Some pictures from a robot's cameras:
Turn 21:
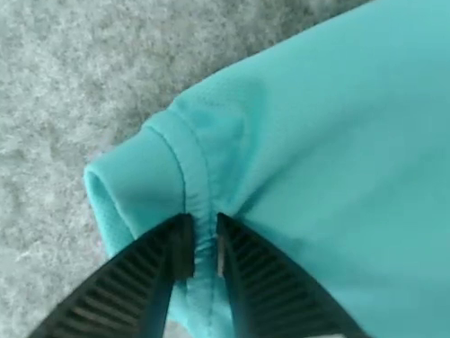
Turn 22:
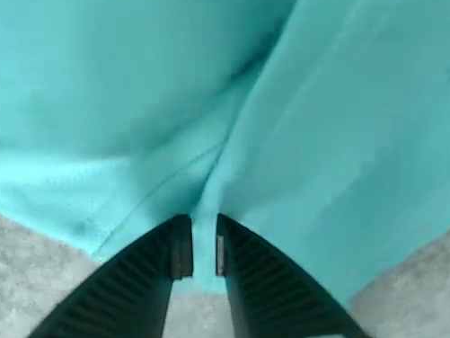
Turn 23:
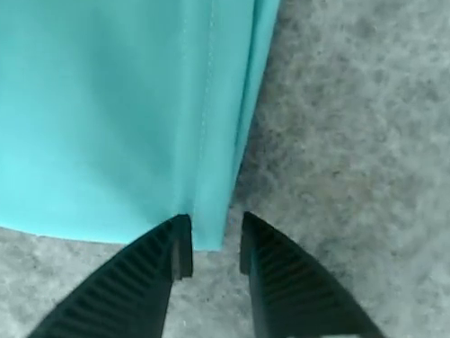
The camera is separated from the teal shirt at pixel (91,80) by twelve centimetres.
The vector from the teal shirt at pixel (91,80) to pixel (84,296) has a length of six centimetres.
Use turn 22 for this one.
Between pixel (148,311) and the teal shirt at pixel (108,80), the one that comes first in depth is pixel (148,311).
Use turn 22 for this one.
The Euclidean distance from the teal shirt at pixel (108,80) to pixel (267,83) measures four centimetres.
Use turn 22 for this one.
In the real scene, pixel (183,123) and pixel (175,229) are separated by three centimetres, point to point.
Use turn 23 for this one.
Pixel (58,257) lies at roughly fourteen centimetres from the camera.
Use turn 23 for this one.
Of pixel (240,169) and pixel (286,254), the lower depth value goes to pixel (286,254).
